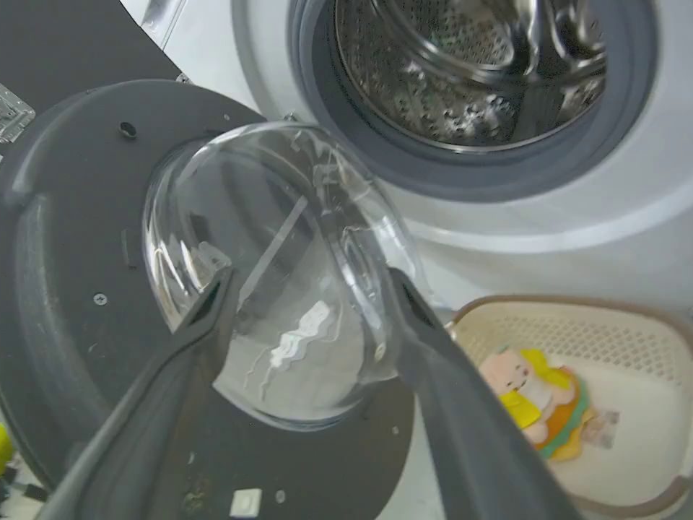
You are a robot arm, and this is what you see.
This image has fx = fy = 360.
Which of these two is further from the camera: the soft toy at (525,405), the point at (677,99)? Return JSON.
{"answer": "soft toy at (525,405)"}
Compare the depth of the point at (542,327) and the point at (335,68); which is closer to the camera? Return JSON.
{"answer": "point at (335,68)"}
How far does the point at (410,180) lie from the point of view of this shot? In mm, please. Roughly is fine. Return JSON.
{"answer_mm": 508}
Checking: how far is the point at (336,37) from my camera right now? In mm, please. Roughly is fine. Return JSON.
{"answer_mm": 452}
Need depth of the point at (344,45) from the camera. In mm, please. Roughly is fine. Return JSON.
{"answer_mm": 463}
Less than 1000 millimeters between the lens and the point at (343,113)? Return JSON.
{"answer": true}
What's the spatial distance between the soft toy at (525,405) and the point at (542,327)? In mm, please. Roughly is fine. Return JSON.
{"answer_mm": 135}
